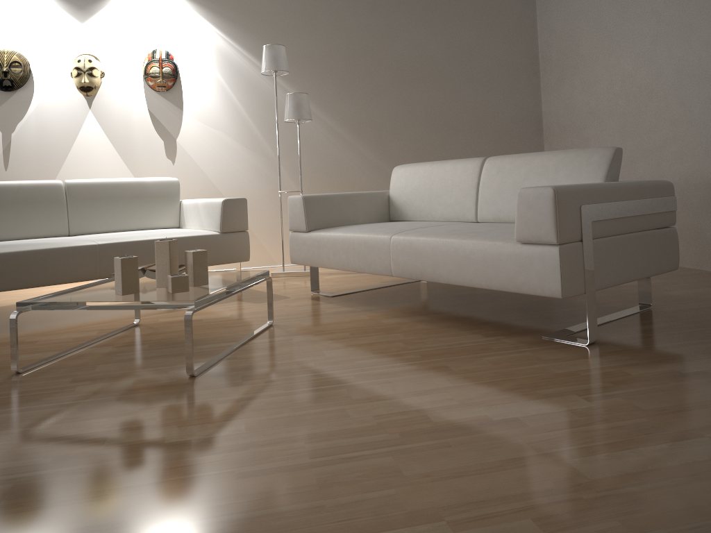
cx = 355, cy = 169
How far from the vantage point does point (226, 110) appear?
486 cm

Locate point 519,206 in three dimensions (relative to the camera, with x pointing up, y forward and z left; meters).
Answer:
(-0.14, 2.22, -0.60)

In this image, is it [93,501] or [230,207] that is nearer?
[93,501]

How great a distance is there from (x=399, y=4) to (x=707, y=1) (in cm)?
239

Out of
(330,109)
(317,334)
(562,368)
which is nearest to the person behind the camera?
(562,368)

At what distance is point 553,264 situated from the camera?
2.12 metres

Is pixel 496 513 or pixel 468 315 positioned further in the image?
pixel 468 315

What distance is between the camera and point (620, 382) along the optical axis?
178cm

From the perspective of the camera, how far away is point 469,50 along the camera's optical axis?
5355 mm

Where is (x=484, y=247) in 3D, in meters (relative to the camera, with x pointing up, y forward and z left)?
(-0.30, 2.36, -0.50)

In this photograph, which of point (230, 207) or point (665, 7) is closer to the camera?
point (230, 207)

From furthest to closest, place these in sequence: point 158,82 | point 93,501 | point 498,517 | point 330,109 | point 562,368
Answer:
1. point 330,109
2. point 158,82
3. point 562,368
4. point 93,501
5. point 498,517

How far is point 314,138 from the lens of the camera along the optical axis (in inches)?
197

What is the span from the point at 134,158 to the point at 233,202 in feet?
4.72

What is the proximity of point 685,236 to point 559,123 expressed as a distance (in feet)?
5.30

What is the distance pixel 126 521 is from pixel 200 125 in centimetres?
389

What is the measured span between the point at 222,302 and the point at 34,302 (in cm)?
132

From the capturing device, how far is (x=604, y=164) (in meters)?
2.66

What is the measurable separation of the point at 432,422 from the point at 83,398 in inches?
42.3

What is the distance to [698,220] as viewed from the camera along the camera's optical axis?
377 cm

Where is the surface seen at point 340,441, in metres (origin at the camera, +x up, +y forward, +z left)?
(-0.65, 1.46, 0.04)

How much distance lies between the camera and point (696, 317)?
2532 mm

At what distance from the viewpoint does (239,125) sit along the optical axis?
488 cm
